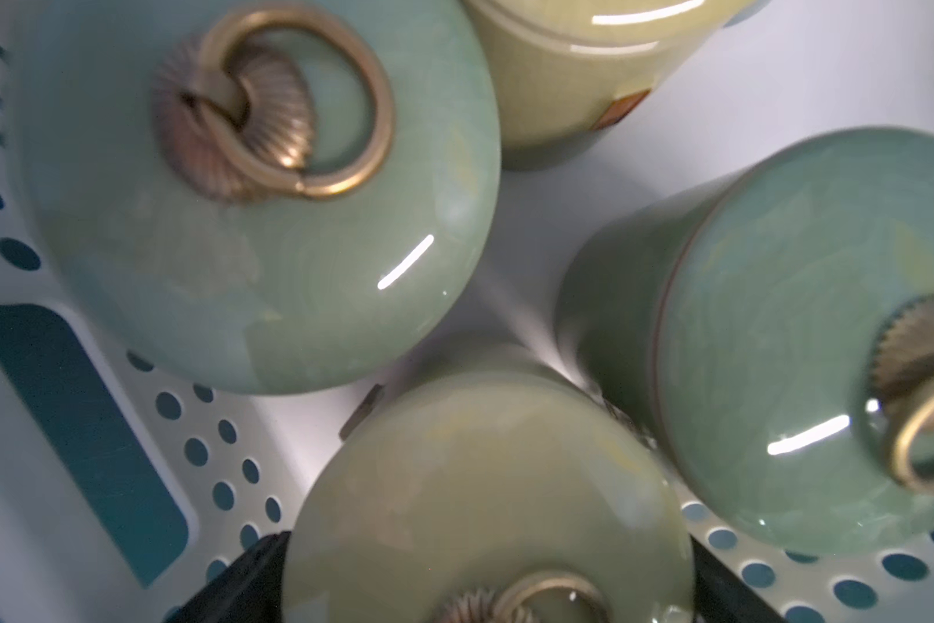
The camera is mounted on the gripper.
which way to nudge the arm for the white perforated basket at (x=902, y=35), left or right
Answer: right
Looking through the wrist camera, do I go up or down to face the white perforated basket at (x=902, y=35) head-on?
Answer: up
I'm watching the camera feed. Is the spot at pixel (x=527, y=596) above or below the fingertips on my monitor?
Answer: below
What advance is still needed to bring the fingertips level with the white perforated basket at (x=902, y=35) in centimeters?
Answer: 11.9
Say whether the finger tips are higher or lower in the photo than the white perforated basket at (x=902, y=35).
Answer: lower
